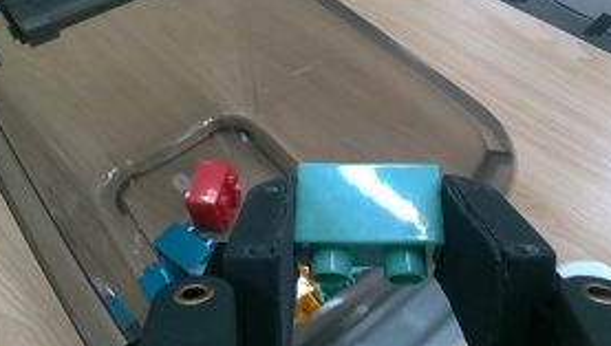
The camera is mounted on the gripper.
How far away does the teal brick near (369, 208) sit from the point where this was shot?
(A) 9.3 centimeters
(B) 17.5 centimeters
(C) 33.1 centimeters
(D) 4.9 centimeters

(A)

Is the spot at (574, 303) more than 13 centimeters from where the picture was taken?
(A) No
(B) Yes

(A)

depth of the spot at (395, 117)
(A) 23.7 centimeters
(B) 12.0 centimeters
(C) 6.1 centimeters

(A)

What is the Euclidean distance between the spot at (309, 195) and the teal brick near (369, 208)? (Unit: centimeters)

1.2 centimeters.

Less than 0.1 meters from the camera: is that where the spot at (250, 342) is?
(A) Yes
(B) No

(A)

